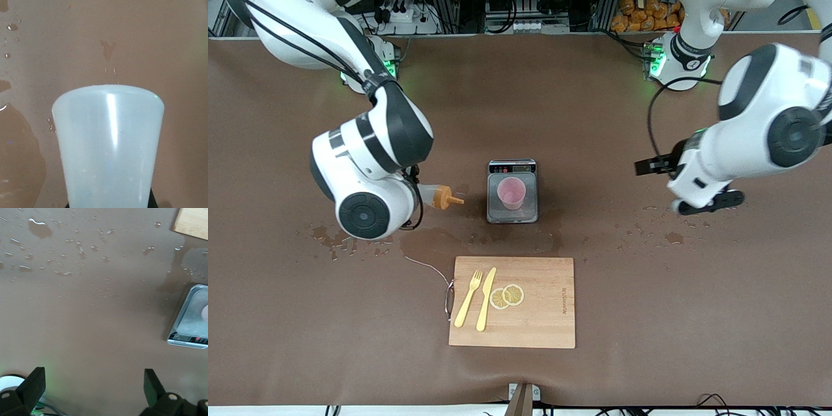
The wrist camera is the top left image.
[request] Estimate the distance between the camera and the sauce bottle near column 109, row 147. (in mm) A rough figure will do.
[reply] It's about 120 mm away.
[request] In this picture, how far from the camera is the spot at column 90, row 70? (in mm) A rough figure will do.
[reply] I'd say 433 mm.
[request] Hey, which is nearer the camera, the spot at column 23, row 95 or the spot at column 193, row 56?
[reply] The spot at column 23, row 95, by the look of it.
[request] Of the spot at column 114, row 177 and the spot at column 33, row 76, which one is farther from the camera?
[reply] My answer is the spot at column 33, row 76.
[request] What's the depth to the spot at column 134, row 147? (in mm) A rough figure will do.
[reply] Estimated at 122 mm.
